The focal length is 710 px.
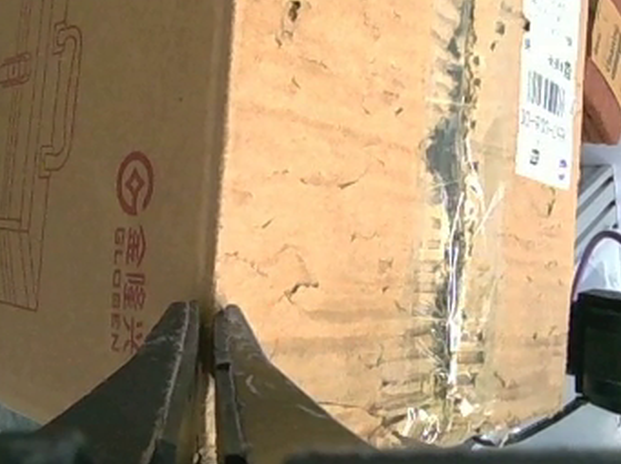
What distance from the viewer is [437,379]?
209 millimetres

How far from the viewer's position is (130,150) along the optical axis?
0.161 metres

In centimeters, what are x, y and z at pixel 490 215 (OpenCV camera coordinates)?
(5.5, -0.5, 22.9)

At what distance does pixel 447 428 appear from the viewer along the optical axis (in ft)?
0.697

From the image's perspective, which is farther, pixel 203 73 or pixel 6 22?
pixel 6 22

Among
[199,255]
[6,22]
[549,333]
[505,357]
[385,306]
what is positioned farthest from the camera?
[549,333]

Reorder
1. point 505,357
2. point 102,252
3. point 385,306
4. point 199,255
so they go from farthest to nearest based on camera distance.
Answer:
point 505,357 > point 385,306 > point 102,252 > point 199,255

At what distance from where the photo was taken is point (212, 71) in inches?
5.72

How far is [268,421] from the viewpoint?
0.277ft

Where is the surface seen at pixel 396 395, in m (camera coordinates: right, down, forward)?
(0.022, 0.043, 0.193)

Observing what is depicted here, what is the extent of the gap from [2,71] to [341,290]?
13.0cm

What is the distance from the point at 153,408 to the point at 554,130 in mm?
211

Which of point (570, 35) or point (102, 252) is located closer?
point (102, 252)

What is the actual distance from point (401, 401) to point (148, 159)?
0.094 meters

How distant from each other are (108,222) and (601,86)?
2.015ft

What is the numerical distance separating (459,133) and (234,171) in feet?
0.297

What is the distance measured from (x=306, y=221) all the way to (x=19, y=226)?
0.298 feet

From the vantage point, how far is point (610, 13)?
0.693m

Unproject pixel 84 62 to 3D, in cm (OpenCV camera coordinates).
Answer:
(-5.8, -4.4, 17.8)

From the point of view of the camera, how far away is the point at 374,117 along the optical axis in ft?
0.596

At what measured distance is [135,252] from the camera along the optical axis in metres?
0.157

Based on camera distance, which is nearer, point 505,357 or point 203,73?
point 203,73

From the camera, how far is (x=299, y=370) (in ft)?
0.538
